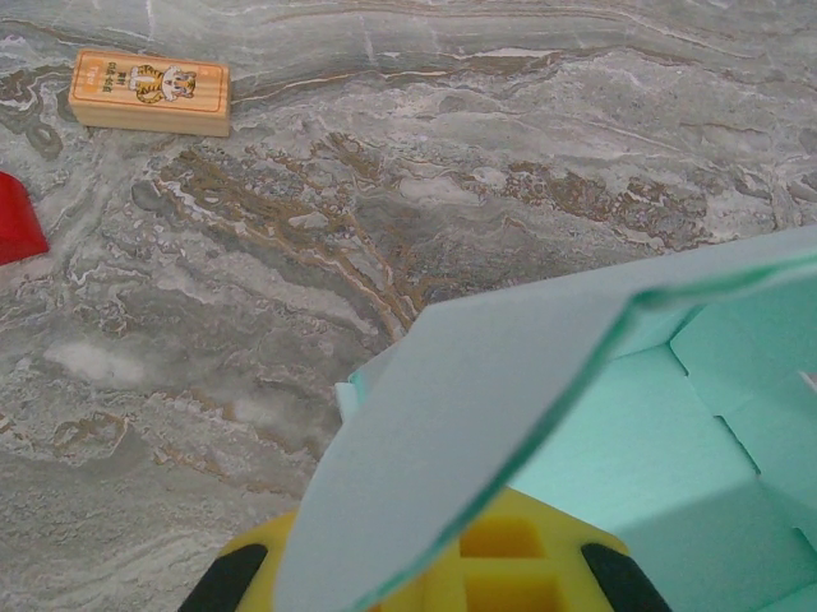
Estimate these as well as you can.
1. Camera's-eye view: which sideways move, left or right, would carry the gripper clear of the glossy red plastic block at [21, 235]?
right
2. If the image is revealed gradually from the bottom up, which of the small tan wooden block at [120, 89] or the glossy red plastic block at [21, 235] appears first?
the glossy red plastic block
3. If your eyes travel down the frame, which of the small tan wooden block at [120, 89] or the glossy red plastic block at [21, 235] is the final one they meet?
the glossy red plastic block
